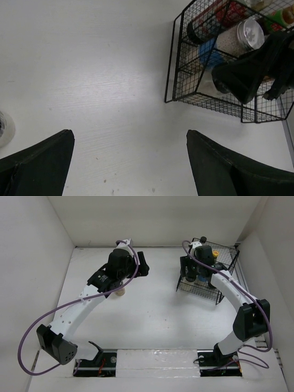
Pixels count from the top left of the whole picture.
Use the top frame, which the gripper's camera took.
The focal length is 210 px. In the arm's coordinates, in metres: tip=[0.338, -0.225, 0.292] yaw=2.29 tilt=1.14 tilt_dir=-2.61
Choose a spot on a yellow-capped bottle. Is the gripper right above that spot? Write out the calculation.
Yellow-capped bottle: pixel (292, 12)
Spot straight below the gripper: (79, 147)
Gap right in the picture ≈ 0.330 m
Gap up in the picture ≈ 0.236 m
Picture right, in the arm's axes = (cos(yaw), sin(yaw)) = (cos(2.29), sin(2.29)) = (-0.659, 0.752)
Picture up, in the arm's axes = (-sin(yaw), cos(yaw)) = (-0.752, -0.659)
Move = gap right · picture right + gap up · picture up = 0.330 · (-0.659, 0.752) + 0.236 · (-0.752, -0.659) = (-0.395, 0.093) m
Goal = tip + move = (0.338, -0.225) + (-0.395, 0.093) = (-0.057, -0.132) m
Distance to move = √((-0.395)² + 0.093²) = 0.406 m
Lined up (within 0.02 m)? 0.406 ≥ 0.02, so no
